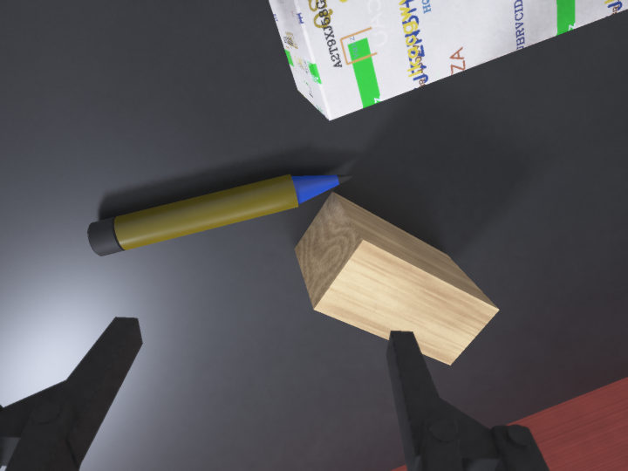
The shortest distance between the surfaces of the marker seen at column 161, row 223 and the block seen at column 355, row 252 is 0.5 cm.
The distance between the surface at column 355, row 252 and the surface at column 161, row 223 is 8.5 cm.
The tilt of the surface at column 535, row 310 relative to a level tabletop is 0 deg.
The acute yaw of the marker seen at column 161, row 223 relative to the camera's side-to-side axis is 11 deg.
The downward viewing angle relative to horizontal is 61 deg.
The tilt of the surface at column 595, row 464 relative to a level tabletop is 90 deg.
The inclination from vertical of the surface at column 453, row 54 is 90 deg.
